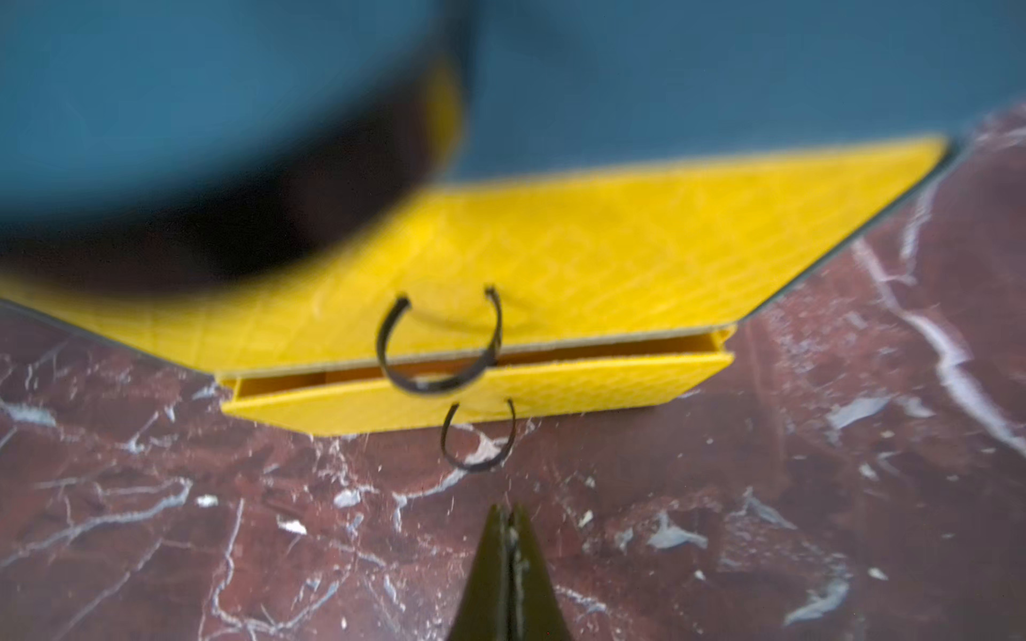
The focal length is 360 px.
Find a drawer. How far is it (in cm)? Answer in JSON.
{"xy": [625, 375], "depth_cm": 13.8}
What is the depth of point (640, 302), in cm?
10.3
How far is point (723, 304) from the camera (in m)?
0.109
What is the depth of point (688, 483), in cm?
17.5
